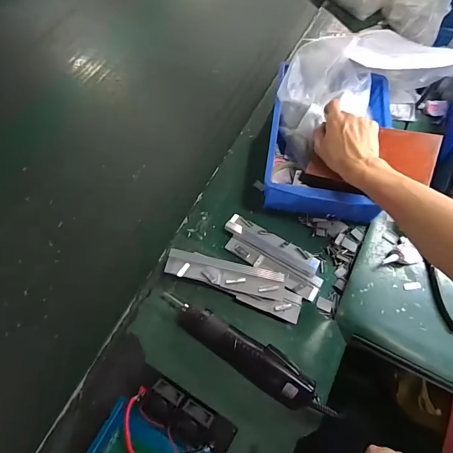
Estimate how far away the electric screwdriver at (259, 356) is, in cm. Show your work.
Edge pixels: (166, 292), (321, 412)
True size across the view ≈ 27.0 cm
Apparent size = sqrt((321 - 166)^2 + (412 - 292)^2) = 196 px
Focal length ≈ 330 px
Distance from the camera = focal length * true size / apparent size = 330 * 27.0 / 196 = 45.5 cm
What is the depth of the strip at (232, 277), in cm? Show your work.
Edge pixels: (166, 261), (284, 290)
True size across the view ≈ 18.7 cm
Apparent size = sqrt((284 - 166)^2 + (290 - 261)^2) = 122 px
Distance from the camera = focal length * true size / apparent size = 330 * 18.7 / 122 = 50.6 cm
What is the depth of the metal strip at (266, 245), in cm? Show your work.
Edge pixels: (227, 221), (317, 269)
True size across the view ≈ 16.8 cm
Apparent size = sqrt((317 - 227)^2 + (269 - 221)^2) = 102 px
Distance from the camera = focal length * true size / apparent size = 330 * 16.8 / 102 = 54.4 cm
